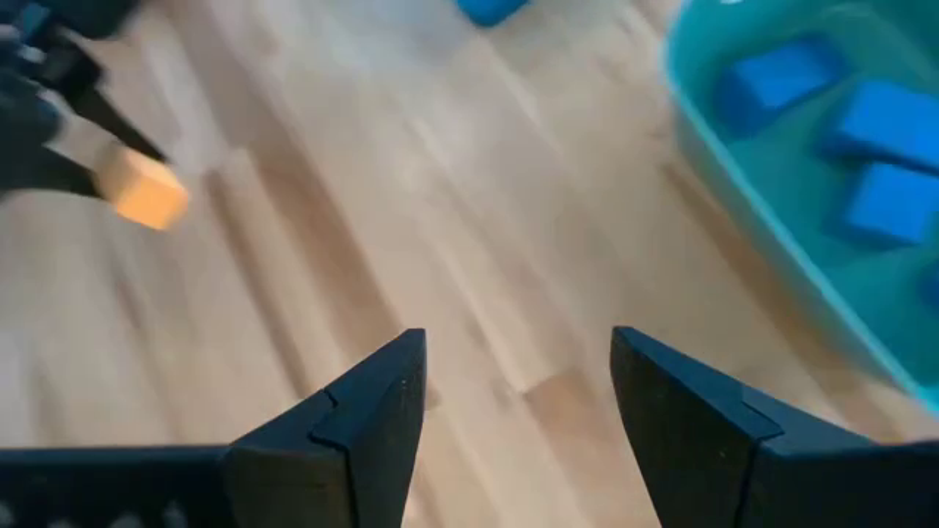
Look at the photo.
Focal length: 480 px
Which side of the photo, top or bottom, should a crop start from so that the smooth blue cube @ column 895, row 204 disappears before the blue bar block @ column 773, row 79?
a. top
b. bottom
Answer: b.
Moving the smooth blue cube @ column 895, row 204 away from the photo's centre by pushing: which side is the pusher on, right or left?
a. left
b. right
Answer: a.
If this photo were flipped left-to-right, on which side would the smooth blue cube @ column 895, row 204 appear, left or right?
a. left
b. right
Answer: a.
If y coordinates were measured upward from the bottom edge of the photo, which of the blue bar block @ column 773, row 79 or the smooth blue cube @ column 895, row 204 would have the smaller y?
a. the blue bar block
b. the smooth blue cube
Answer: b.
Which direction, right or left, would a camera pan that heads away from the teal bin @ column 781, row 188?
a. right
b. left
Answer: b.
